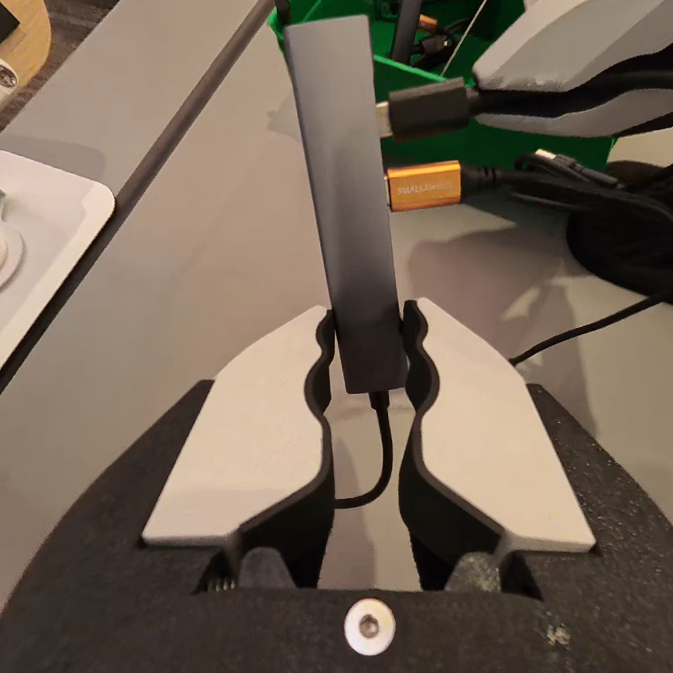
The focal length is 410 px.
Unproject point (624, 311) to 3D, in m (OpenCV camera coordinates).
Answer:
(0.232, -0.020, 0.309)

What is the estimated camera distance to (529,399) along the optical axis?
0.085 m

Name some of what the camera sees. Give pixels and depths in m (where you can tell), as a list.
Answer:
- grey table [148,323]: 0.371 m
- orange-shelled plug [423,184]: 0.114 m
- green bin [522,147]
- slim dark grey hub [341,174]: 0.113 m

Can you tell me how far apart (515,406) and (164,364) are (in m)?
0.324

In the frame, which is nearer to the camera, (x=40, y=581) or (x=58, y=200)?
(x=40, y=581)

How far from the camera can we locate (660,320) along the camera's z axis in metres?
0.322

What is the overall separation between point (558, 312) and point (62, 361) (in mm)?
416

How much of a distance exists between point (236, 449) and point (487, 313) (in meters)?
0.304

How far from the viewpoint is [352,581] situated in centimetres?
28.6

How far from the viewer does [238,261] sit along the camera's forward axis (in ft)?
1.257

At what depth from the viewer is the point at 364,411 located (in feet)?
1.066

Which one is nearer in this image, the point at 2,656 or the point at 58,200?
the point at 2,656

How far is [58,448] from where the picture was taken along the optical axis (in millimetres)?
341

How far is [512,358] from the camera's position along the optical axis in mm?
324

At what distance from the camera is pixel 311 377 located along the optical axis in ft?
0.314

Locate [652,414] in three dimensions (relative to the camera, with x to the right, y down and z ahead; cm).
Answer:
(24.7, 6.1, 29.9)

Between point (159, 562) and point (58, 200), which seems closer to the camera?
point (159, 562)

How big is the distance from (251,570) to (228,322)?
0.318 meters
